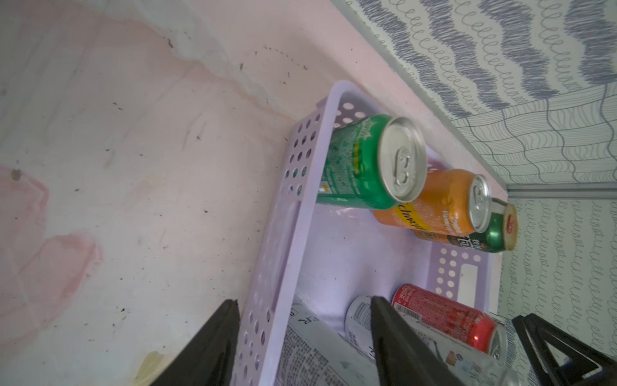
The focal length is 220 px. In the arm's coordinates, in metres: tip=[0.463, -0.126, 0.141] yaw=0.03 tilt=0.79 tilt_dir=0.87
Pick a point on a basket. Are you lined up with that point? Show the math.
Basket: at (305, 213)
Spot straight below the gripper: (230, 258)
Gap right in the image ≈ 0.026 m
Gap up in the image ≈ 0.038 m
Image right, in the arm's axes = (cos(yaw), sin(yaw)) = (cos(0.03), sin(0.03)) = (1.000, 0.030)
Image up, in the arm's axes = (-sin(yaw), cos(yaw)) = (-0.030, 1.000)
Move = gap right × image right + gap up × image up = 0.026 × (1.000, 0.030) + 0.038 × (-0.030, 1.000) = (0.025, 0.039) m
Goal = tip + move = (0.463, -0.126) + (0.025, 0.039) = (0.488, -0.087) m
Distance to move = √(0.025² + 0.039²) = 0.046 m
Lined up (within 0.02 m)? 0.046 ≥ 0.02, so no
